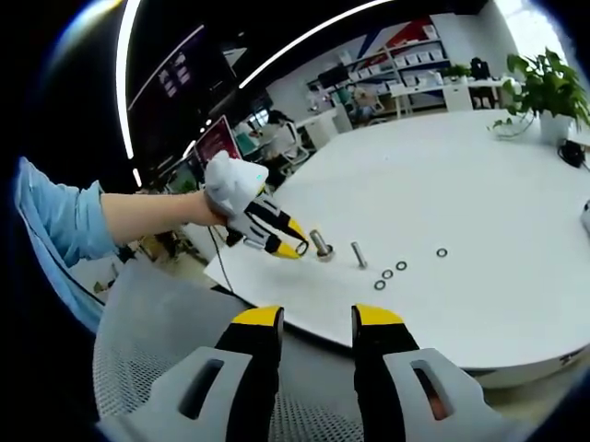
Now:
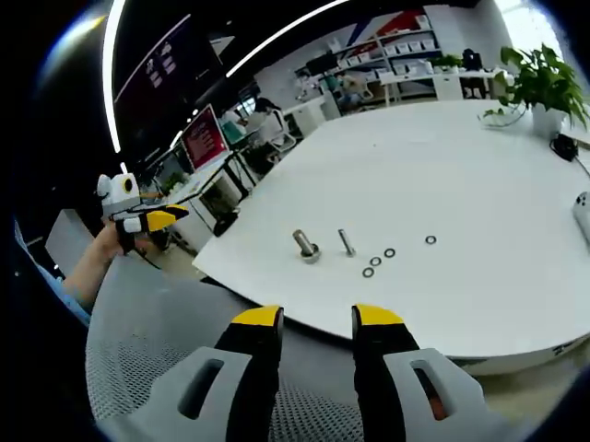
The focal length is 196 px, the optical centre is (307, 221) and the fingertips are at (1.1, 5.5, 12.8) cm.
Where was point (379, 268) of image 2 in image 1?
[390, 281]
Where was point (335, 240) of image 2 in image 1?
[347, 253]
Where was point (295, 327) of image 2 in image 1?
[300, 335]
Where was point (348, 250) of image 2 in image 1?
[360, 263]
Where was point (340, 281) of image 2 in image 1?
[351, 293]
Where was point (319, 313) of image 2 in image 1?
[326, 324]
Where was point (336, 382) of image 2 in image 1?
[339, 391]
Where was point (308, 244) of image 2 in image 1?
[323, 244]
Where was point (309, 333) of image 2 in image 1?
[314, 342]
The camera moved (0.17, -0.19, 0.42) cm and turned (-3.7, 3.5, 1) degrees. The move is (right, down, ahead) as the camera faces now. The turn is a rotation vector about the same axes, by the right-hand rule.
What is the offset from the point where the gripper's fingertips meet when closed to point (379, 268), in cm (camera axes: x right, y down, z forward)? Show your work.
Same point in image 1: (390, 281)
Lens distortion: small
Without the rotation = (390, 281) rotated by (3.7, -3.5, -1) degrees = (376, 265)
Disparity in x = 376 - 379 = -3 px, too small to triangulate
Depth by eye ≈ 29.0 cm
Right of the camera ≈ 11.4 cm
Down from the camera ≈ 7.6 cm
From the fingertips = (right, down, depth) - fingertips = (11.4, 7.6, 29.0) - (1.1, 5.5, 12.8) = (10.3, 2.1, 16.2) cm
Between the fingers? no
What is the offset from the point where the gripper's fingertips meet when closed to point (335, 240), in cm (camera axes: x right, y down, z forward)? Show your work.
Same point in image 1: (347, 253)
Lens distortion: small
Without the rotation = (347, 253) rotated by (3.7, -3.5, -1) degrees = (335, 239)
Disparity in y = 239 - 240 = -1 px, too small to triangulate
Depth by eye ≈ 38.2 cm
Right of the camera = (x - centre x) · depth / focal length = (335 - 307) · 38.2 / 196 = 5.5 cm
Down from the camera = (y - centre y) · depth / focal length = (240 - 221) · 38.2 / 196 = 3.7 cm
From the fingertips = (right, down, depth) - fingertips = (5.5, 3.7, 38.2) - (1.1, 5.5, 12.8) = (4.4, -1.8, 25.4) cm
Between the fingers? no
